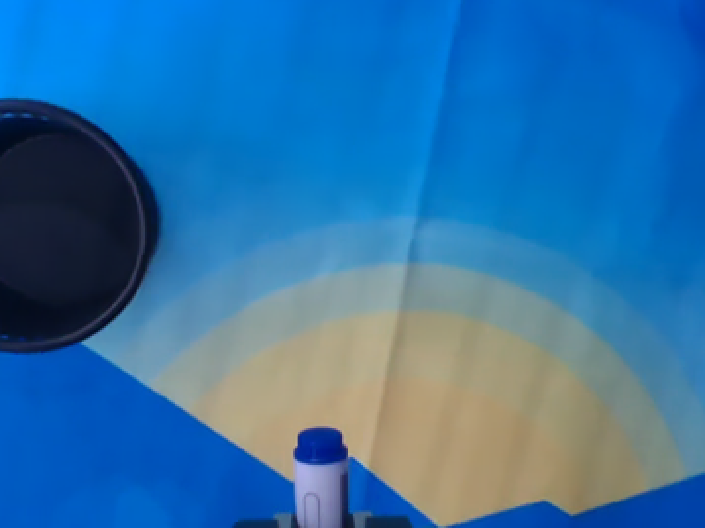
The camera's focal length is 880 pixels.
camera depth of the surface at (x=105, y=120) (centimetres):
40.6
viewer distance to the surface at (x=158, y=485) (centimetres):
42.1
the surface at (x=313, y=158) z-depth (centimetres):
42.2
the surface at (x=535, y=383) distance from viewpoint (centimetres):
44.7
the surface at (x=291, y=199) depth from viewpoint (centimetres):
42.2
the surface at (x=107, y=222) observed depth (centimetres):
40.3
